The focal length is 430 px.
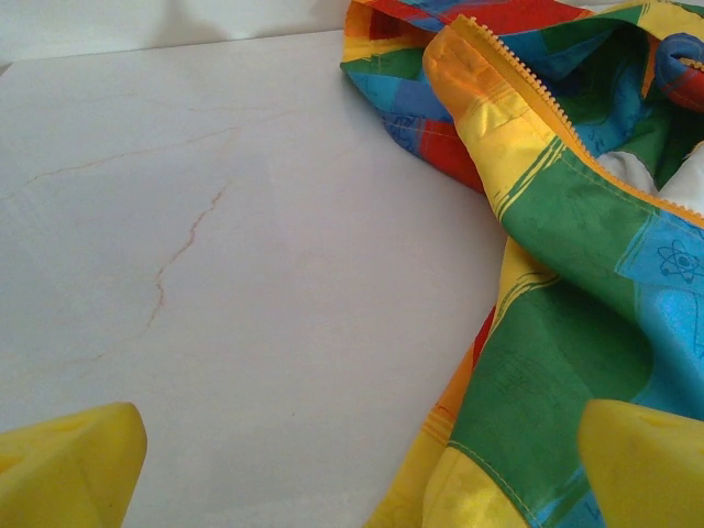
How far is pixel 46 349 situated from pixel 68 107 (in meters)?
0.236

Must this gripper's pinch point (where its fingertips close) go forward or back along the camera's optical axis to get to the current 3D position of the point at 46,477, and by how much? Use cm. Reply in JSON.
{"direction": "back", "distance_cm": 2.6}

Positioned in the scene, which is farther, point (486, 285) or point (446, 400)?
point (486, 285)

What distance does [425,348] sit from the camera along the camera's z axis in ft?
0.591

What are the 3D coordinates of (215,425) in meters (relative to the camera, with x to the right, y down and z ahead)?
(-0.052, 0.061, 0.163)

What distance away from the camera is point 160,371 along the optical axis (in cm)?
18.0

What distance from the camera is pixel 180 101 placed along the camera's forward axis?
33.3cm

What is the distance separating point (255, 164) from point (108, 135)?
0.122 m

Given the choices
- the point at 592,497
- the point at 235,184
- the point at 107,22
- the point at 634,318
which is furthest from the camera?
the point at 107,22

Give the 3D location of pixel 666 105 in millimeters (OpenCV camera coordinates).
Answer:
(172, -87, 234)

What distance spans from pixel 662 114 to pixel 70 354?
32.1 centimetres

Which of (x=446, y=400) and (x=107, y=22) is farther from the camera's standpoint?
(x=107, y=22)

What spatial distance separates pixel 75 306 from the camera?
20.5cm

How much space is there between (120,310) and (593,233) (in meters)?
0.208

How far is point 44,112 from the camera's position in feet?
1.092

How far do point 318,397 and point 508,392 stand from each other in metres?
0.073

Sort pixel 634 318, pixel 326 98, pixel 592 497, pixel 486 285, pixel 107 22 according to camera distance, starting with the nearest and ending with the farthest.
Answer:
1. pixel 592 497
2. pixel 634 318
3. pixel 486 285
4. pixel 326 98
5. pixel 107 22

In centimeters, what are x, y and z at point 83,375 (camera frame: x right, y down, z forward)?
(-11.3, 4.7, 18.0)

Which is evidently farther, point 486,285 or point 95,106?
point 95,106

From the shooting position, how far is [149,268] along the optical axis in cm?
21.8

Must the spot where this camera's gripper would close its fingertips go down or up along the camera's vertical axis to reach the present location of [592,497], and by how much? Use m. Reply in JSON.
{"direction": "down", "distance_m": 0.027}

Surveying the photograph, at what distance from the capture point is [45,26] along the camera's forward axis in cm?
38.3

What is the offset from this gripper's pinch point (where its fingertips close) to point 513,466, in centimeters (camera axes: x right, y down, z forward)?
(4.2, 2.0, 2.3)

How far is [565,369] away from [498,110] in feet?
0.378

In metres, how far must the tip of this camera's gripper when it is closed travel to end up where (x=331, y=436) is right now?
0.071

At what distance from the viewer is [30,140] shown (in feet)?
1.007

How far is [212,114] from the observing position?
1.039ft
